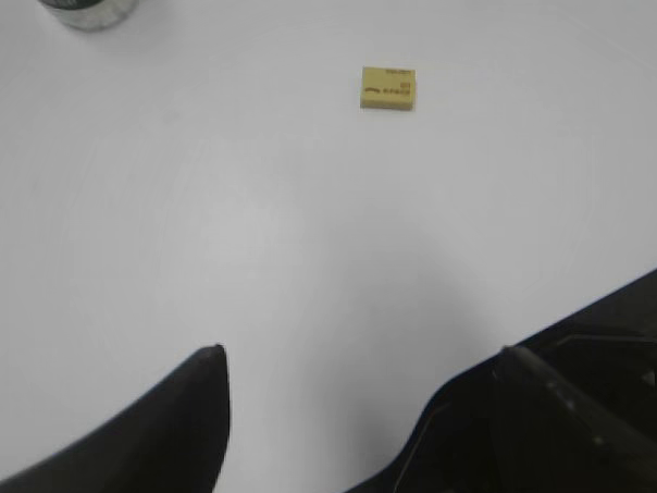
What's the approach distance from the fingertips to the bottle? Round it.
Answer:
The bottle is 24 centimeters ahead.
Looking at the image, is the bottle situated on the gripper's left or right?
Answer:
I'm going with left.
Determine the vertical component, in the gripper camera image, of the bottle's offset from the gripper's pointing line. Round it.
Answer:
About 9 centimeters up.
